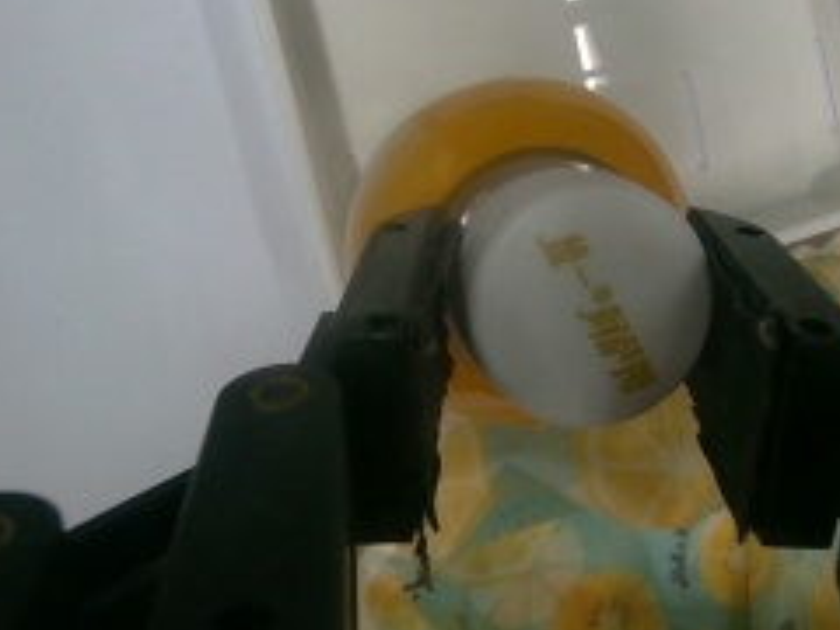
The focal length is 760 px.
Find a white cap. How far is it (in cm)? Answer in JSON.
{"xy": [586, 285], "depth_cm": 8.8}
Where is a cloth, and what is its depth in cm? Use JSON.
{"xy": [596, 561], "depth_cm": 26.9}
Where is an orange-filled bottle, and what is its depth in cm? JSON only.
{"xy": [537, 124], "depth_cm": 13.4}
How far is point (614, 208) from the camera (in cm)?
8.9
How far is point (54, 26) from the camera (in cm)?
22.7
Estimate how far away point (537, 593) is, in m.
0.263
